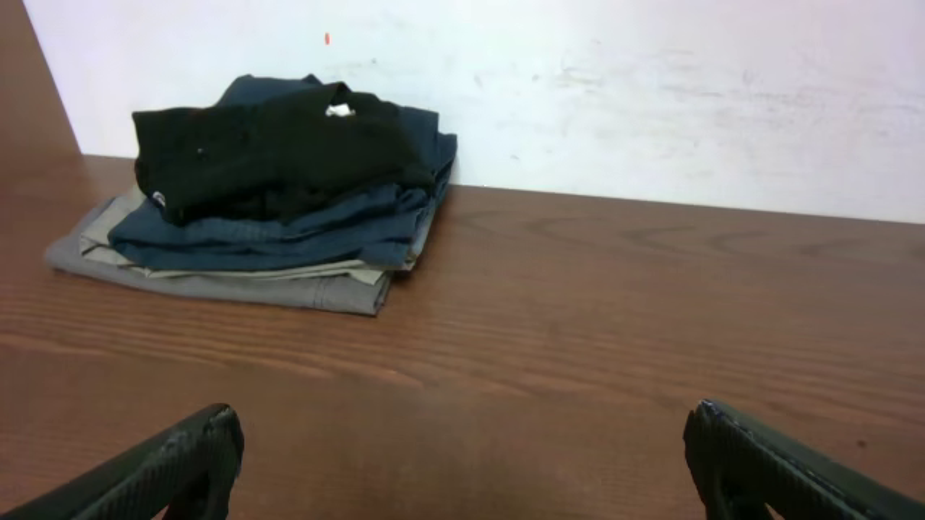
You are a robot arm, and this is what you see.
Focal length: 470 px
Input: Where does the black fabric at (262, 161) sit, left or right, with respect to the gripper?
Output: left
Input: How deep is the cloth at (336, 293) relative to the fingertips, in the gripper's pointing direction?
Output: 245 mm
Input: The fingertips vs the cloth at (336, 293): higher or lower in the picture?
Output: lower
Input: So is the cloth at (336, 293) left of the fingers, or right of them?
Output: left
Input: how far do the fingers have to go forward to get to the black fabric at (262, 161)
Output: 302 mm
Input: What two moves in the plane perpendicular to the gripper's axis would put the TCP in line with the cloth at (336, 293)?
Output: left by 101 mm, down by 112 mm
